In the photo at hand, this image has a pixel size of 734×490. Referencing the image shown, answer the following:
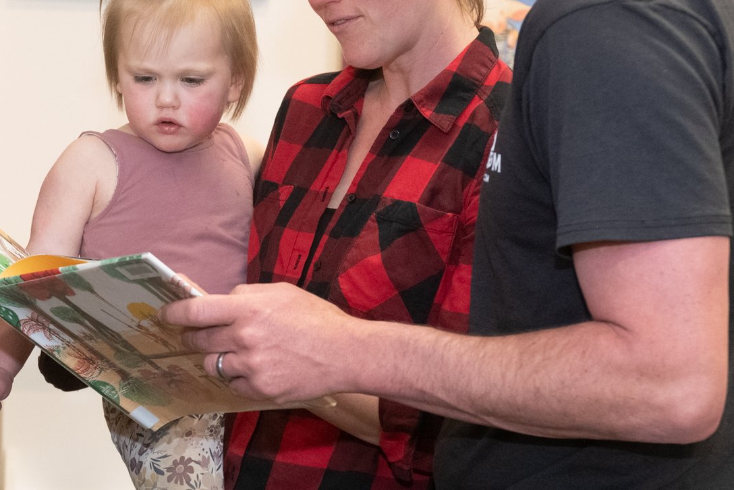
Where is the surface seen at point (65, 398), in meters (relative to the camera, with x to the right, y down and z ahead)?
(-0.69, 0.35, 3.08)

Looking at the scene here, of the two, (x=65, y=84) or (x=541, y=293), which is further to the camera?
(x=65, y=84)

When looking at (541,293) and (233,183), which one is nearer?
(541,293)

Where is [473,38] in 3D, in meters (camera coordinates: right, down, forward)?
(0.13, -0.25, 1.67)

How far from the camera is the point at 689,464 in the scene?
49.7 inches

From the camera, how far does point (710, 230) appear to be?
107 cm

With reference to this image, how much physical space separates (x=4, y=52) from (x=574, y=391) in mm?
2267

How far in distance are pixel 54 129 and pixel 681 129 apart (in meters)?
2.26

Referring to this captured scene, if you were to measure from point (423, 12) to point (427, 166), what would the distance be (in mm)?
200

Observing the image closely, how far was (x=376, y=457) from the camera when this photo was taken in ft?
5.21

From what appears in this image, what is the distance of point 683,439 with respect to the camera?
1.14 m

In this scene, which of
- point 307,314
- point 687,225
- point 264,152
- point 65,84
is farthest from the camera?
point 65,84

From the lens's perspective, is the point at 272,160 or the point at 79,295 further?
the point at 272,160

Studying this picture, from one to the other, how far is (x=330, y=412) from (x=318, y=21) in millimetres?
1781

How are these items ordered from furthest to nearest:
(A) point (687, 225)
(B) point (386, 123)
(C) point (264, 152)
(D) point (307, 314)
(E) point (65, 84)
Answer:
1. (E) point (65, 84)
2. (C) point (264, 152)
3. (B) point (386, 123)
4. (D) point (307, 314)
5. (A) point (687, 225)

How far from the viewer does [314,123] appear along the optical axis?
5.88 feet

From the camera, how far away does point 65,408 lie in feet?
10.2

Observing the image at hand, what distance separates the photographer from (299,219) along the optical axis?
1.71 metres

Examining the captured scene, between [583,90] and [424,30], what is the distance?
0.57 m

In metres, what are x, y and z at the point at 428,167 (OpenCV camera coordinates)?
(0.07, -0.09, 1.56)

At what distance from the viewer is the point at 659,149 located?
1.07 m

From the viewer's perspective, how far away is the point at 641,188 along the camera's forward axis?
3.50 feet

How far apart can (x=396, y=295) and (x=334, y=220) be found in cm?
14
